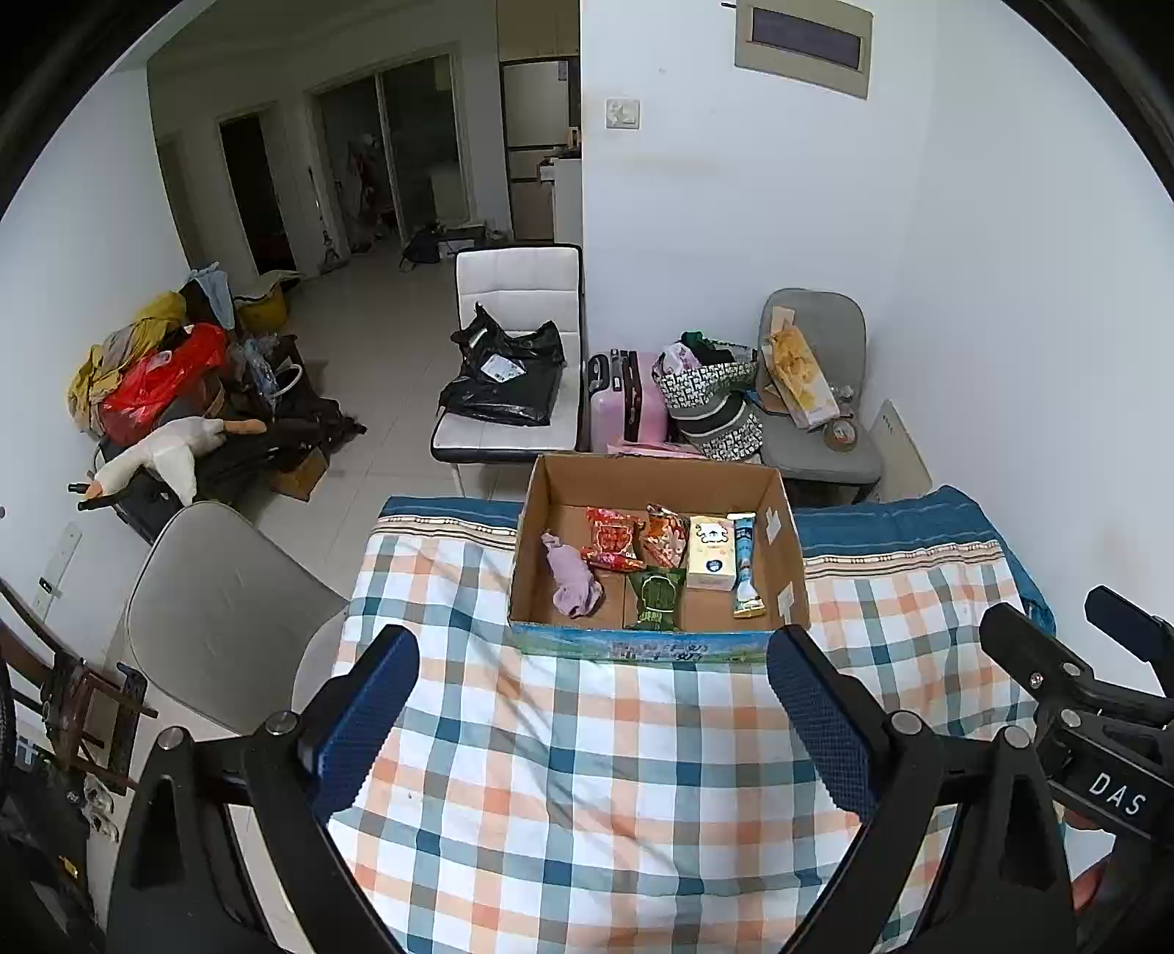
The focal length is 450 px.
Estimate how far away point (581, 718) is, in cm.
47.8
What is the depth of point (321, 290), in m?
3.158
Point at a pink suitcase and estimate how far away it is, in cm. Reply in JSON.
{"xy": [628, 401], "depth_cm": 124.8}
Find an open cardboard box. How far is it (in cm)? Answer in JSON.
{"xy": [789, 547], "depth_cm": 52.8}
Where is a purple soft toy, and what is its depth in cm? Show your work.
Position in the image: (573, 580)
Opposite edges: (568, 544), (581, 617)
Apparent span = √((581 − 568)² + (617 − 544)²) = 74 px
Real span ≈ 9.5 cm
Distance from the camera = focal length × real span / apparent span = 450 × 9.5 / 74 = 57.8 cm
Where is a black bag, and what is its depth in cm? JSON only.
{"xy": [507, 368], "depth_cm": 130.4}
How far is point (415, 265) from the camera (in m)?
3.277
